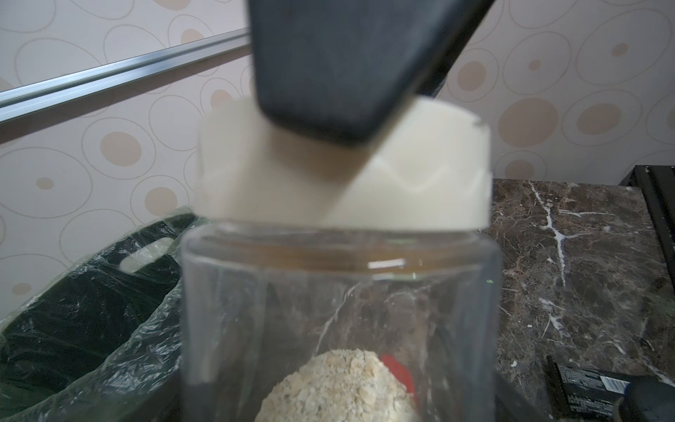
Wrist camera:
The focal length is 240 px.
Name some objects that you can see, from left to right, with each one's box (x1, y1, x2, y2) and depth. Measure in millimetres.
green trash bin: [0, 207, 199, 422]; 272 mm
black plastic packet: [546, 356, 656, 421]; 245 mm

